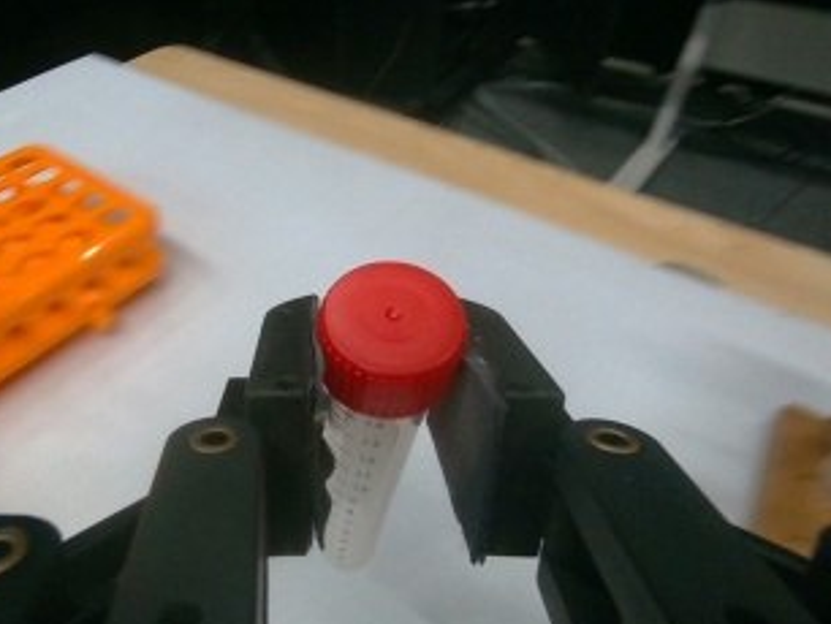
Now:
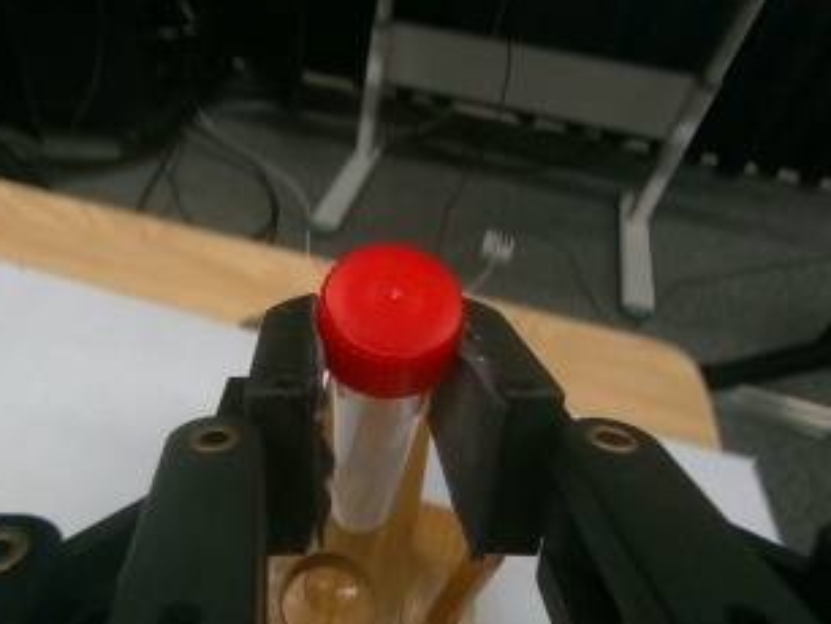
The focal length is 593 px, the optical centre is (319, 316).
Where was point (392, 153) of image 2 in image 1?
[689, 146]
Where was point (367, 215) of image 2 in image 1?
hidden
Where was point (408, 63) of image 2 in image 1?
[739, 45]
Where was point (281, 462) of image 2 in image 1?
on the gripper
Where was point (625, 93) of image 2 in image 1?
out of view
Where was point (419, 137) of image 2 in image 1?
[724, 131]
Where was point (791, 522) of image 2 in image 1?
out of view
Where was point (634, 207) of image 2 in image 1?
out of view
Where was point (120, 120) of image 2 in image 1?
[410, 88]
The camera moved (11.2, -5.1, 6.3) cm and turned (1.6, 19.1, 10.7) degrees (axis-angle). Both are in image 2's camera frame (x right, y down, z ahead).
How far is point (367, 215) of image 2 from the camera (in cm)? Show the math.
Same point in image 1: hidden, so can't triangulate
Depth: about 151.8 cm
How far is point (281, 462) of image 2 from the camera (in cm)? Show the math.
Same point in image 1: it moves with the camera, so can't triangulate
Depth: about 7.4 cm
